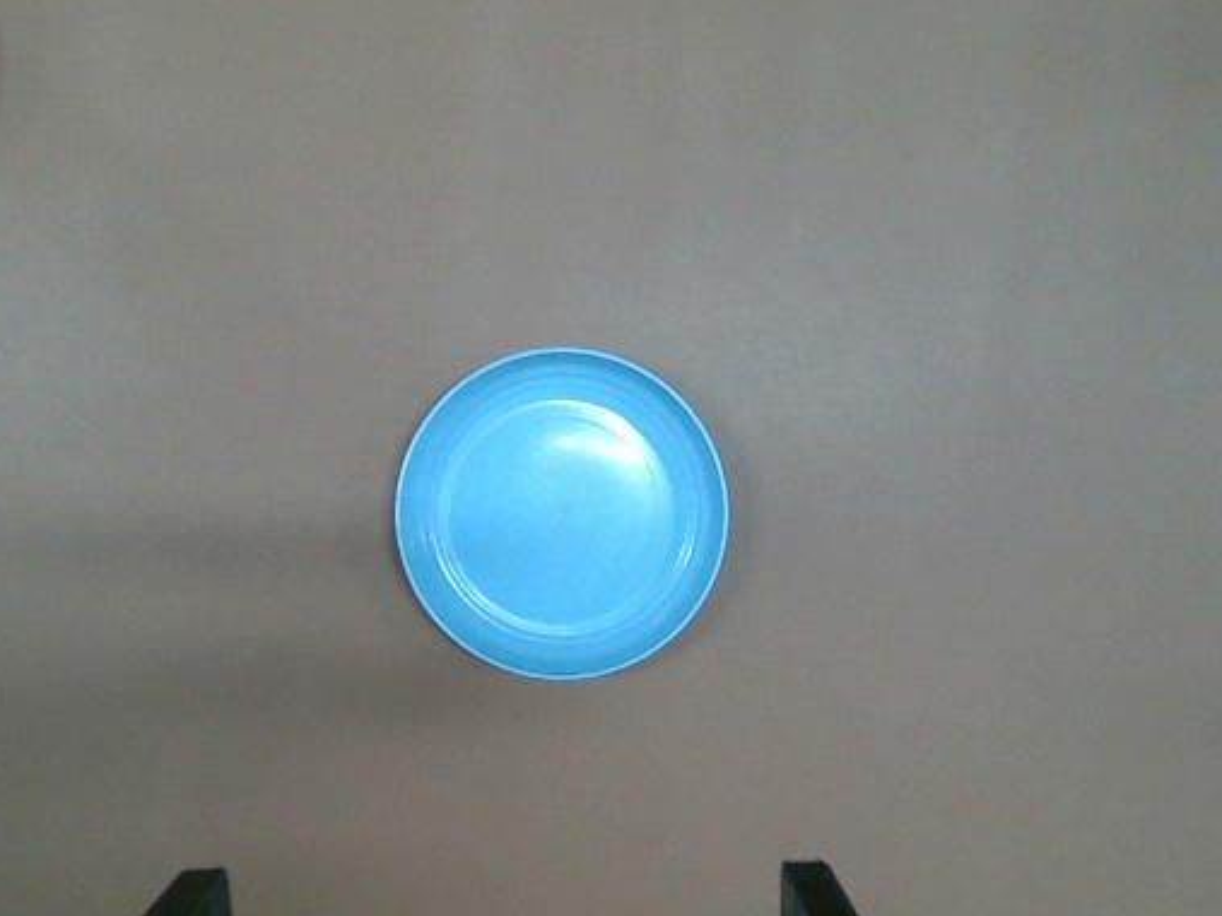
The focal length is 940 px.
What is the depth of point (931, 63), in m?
0.548
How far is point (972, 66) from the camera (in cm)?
54.8
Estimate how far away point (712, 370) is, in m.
0.569
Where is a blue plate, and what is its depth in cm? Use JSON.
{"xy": [562, 490], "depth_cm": 57.1}
